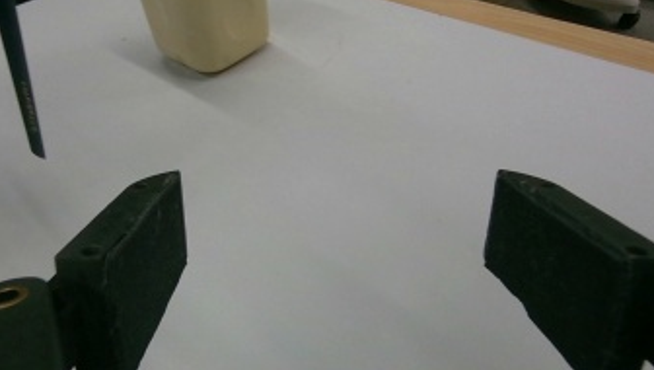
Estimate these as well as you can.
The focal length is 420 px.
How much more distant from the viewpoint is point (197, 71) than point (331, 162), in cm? 7
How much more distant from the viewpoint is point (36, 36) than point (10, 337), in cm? 35
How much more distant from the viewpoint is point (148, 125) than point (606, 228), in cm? 22
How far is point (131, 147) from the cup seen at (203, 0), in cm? 11
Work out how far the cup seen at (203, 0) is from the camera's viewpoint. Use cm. 29
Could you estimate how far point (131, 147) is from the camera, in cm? 28
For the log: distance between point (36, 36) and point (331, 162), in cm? 35
